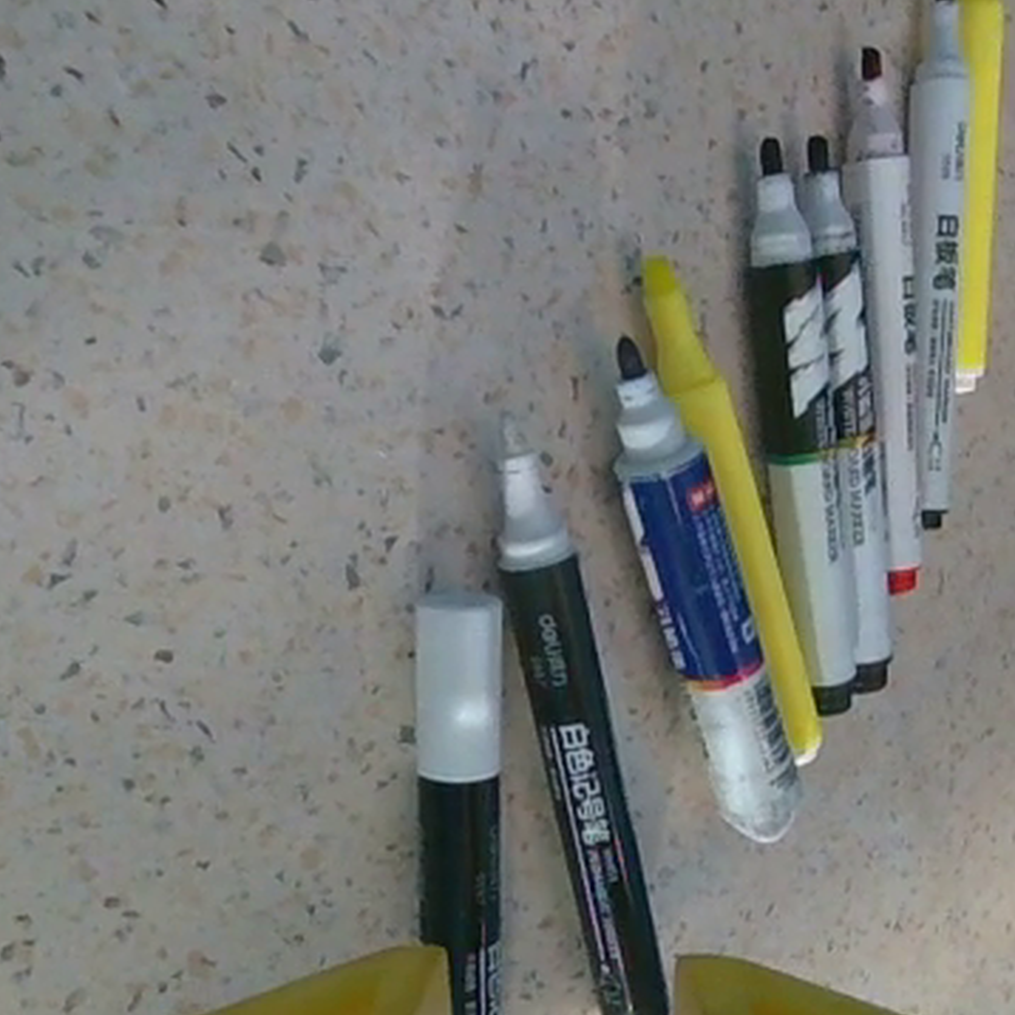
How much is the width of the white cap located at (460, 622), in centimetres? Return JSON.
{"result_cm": 1.4}
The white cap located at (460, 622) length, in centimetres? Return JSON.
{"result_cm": 3.3}
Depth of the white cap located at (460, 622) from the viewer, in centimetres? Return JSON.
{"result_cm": 18.7}
